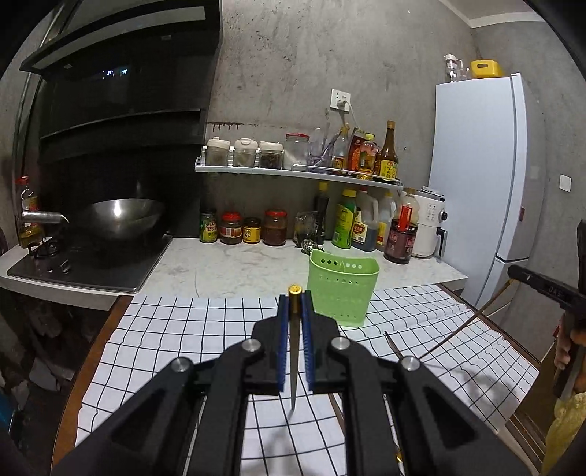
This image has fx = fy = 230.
Along the camera's viewing axis, the point at (407, 200) is 30.4 inches out.
The estimated distance from the point at (449, 228) to the point at (222, 347) is 41.0 inches.
The depth at the point at (416, 320) is 18.5 inches.
Of the point at (222, 347) and the point at (227, 361), the one with the larger depth is the point at (222, 347).
The point at (486, 235) lies at roughly 26.7 inches from the camera.
Between the point at (267, 355) and the point at (449, 228), the nearer to the camera turns out to be the point at (267, 355).
The distance of the point at (407, 200) from the point at (267, 355) is about 33.6 inches.
The real-world distance between the point at (416, 320) and the point at (486, 235) is approximately 23.1 inches.
